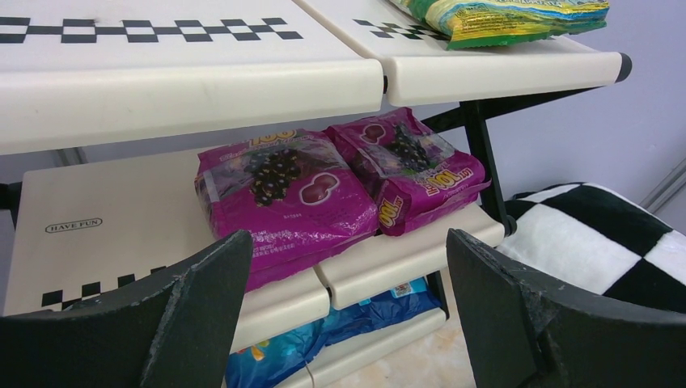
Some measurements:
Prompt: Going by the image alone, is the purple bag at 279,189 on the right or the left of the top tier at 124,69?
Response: Right

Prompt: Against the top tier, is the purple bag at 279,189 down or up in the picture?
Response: Down

